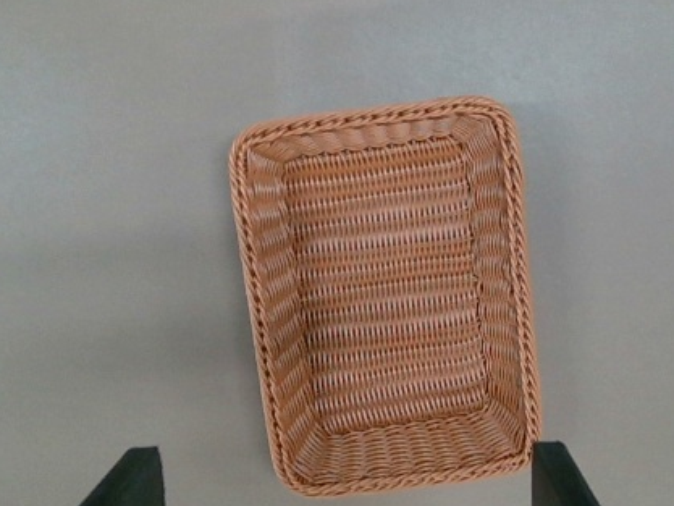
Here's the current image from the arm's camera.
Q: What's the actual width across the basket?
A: 24.2 cm.
